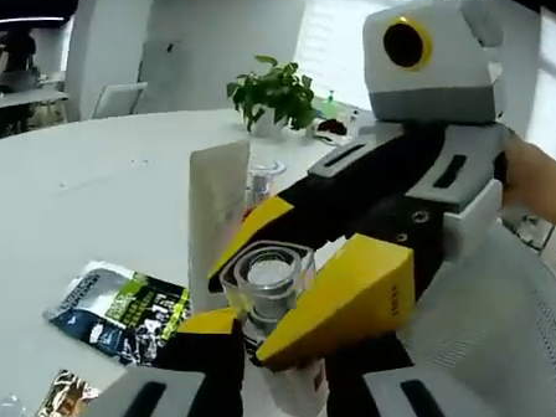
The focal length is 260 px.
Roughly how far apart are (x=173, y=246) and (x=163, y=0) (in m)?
4.06

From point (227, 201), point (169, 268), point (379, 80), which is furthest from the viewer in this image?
point (169, 268)

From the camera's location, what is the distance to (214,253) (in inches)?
6.05

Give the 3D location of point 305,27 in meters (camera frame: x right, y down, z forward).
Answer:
(0.274, -1.792, 2.162)

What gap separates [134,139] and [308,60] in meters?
2.13

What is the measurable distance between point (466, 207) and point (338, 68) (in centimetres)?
256.1

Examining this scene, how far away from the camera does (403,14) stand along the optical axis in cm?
8.9

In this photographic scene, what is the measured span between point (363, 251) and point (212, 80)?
10.290 ft

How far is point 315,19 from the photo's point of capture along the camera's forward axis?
6.861 ft

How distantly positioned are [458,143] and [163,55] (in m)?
3.78

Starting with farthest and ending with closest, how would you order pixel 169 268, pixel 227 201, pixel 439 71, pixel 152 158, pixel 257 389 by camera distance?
1. pixel 152 158
2. pixel 169 268
3. pixel 257 389
4. pixel 227 201
5. pixel 439 71

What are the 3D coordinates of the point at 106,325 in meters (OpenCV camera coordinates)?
(-0.165, 0.116, 0.195)

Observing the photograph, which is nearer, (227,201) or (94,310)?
(227,201)

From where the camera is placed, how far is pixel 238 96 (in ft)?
3.31

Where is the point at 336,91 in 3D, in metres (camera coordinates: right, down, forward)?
(0.562, -1.111, 2.282)

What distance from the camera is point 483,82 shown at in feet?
0.26

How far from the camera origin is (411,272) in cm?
6.5

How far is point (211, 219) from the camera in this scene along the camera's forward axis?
0.14 m

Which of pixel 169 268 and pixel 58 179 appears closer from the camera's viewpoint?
pixel 169 268

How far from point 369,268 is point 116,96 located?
4.345 feet

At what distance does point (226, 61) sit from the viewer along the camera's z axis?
8.461 feet

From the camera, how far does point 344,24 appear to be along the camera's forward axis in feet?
6.59

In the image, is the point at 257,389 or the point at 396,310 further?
the point at 257,389
